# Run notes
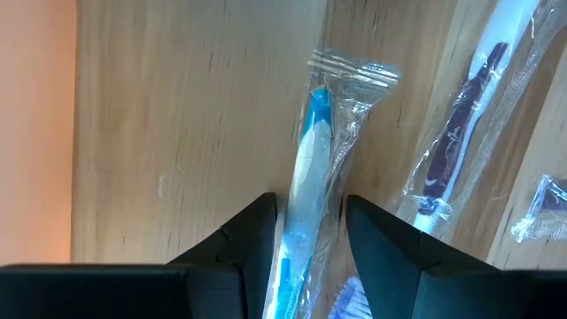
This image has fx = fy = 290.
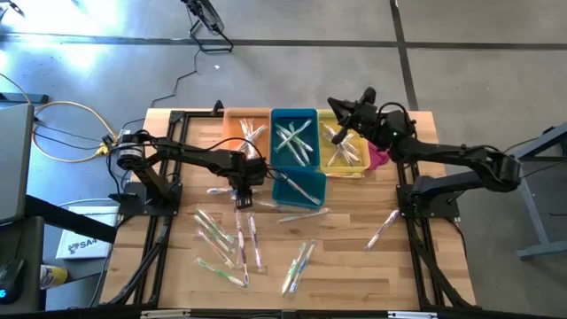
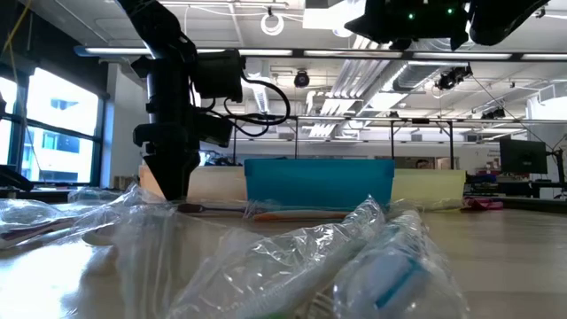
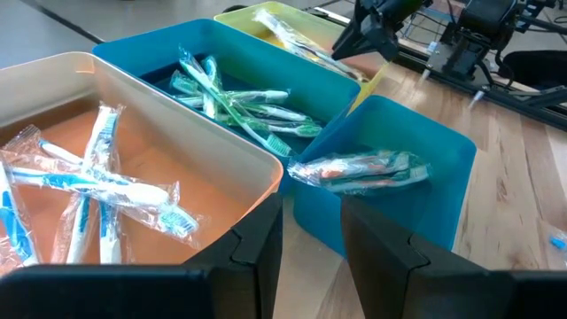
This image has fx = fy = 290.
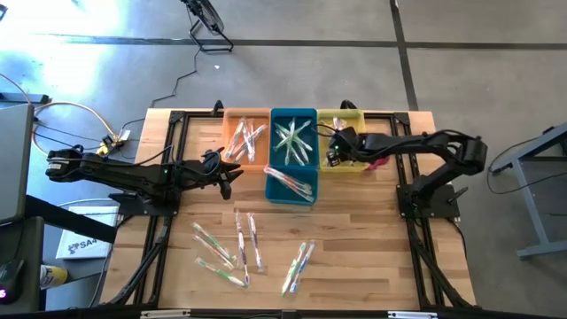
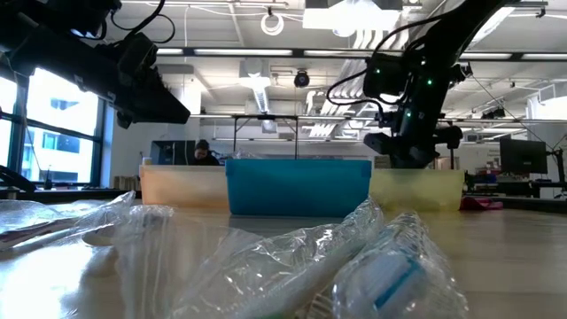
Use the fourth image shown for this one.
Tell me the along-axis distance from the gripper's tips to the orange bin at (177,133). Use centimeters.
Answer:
16.8 cm
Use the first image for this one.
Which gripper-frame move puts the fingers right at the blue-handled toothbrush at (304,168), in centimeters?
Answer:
0.4 cm left, 2.1 cm up, 0.8 cm back
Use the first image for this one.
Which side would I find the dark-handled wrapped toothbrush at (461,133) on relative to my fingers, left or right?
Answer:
right
